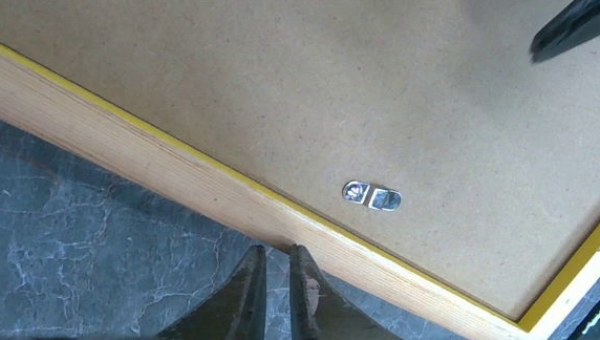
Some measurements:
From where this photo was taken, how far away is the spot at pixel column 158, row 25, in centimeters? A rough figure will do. Maybe 12cm.
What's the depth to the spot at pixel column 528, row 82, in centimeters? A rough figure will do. 17cm from the camera.
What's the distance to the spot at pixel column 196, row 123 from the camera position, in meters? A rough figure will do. Maybe 0.13m.
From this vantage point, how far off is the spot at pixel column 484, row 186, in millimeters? The camera is 178mm from the spot at pixel column 484, row 186.
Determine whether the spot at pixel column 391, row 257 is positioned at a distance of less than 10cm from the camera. no
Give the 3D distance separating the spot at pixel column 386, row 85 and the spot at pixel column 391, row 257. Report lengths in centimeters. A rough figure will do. Estimated: 6cm.
